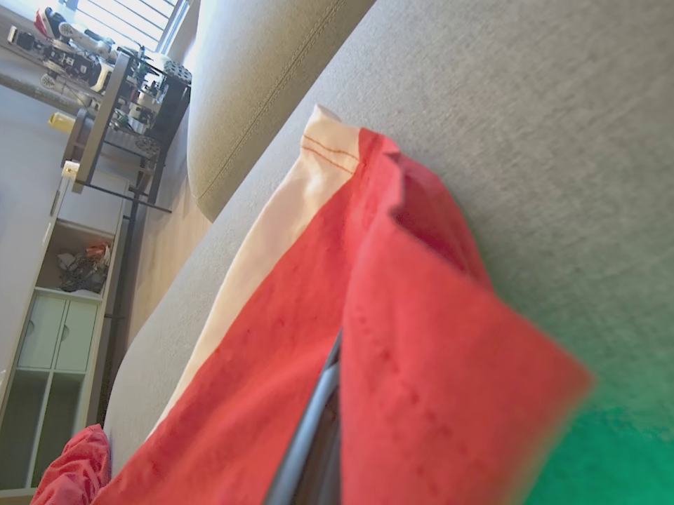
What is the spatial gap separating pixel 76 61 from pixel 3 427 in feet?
7.152

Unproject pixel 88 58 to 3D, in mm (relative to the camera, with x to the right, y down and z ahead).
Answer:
(-1585, -1241, 2414)

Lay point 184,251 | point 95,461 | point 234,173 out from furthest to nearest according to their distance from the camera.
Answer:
point 184,251, point 234,173, point 95,461

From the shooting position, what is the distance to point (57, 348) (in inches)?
74.36

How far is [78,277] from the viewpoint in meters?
2.365

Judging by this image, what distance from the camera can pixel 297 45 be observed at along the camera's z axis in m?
0.402

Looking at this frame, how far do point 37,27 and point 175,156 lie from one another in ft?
5.198

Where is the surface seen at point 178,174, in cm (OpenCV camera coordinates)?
(-95.7, -47.1, 224.9)

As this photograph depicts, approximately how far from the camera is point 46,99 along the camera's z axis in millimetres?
2920

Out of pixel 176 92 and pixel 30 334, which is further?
pixel 176 92

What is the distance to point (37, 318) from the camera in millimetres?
1913

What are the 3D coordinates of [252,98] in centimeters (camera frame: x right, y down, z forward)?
(-10.1, -18.6, 44.7)

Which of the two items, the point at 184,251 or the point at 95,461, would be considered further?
the point at 184,251

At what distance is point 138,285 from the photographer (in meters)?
2.321

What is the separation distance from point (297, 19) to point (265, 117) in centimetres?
11.2

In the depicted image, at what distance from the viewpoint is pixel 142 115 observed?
8.895 ft

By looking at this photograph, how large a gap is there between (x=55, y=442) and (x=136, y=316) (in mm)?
733

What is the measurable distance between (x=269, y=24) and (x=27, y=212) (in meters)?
2.951

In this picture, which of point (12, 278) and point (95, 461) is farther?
point (12, 278)

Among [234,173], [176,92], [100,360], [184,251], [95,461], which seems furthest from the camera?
[176,92]

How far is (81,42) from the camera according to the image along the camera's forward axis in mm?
2399

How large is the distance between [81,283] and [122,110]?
4.142ft

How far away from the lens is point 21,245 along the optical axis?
241.0cm
